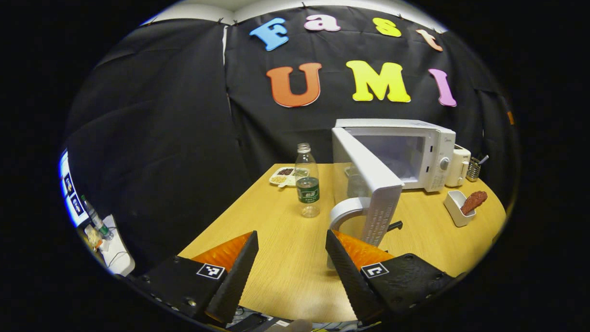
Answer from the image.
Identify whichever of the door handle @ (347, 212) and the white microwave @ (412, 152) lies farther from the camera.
white microwave
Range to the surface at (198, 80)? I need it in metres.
0.586
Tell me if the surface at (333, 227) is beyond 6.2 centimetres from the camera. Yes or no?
yes
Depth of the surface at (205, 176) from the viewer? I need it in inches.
28.9
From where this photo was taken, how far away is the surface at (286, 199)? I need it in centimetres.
49.1
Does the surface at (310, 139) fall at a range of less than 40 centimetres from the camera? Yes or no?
no
